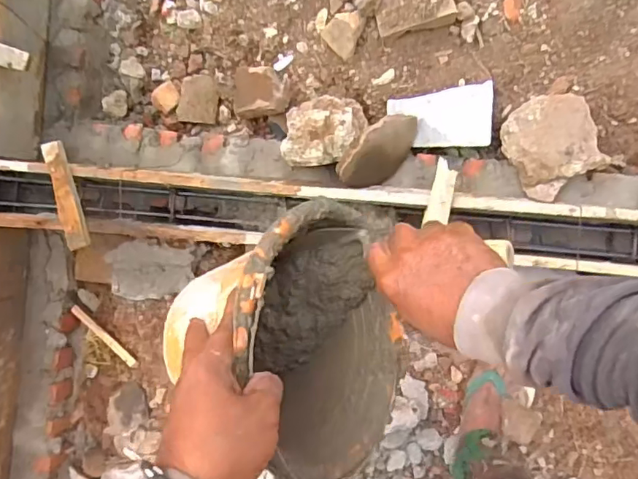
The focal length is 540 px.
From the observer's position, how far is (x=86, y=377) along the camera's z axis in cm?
120.5

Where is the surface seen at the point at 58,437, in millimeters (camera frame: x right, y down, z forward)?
(-589, 448, 1210)

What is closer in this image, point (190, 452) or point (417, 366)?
point (190, 452)

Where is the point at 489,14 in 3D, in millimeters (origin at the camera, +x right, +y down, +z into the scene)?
(314, -415, 987)

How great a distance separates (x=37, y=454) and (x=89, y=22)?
0.945 m

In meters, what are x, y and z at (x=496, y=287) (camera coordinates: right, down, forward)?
(0.136, 0.037, 0.413)

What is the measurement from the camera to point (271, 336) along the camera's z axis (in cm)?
60.3

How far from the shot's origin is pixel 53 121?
112.1cm

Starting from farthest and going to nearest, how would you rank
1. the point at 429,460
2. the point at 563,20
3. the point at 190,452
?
the point at 429,460
the point at 563,20
the point at 190,452

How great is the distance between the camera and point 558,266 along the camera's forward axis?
88.9cm

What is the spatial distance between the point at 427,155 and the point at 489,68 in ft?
0.670

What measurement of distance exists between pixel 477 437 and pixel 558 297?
0.686m

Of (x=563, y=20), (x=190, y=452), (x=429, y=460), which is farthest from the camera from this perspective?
(x=429, y=460)

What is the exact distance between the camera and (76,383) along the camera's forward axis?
1220 millimetres

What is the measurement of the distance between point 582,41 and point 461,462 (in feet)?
2.623

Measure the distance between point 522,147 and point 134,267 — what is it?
80.3 cm

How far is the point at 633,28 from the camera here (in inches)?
37.18

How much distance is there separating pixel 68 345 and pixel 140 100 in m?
0.571

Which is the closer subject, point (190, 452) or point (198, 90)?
point (190, 452)

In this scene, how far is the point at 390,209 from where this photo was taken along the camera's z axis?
97.2 centimetres

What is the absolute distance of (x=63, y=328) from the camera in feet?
3.881

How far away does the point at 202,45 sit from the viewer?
1143 millimetres

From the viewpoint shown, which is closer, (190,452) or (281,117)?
(190,452)
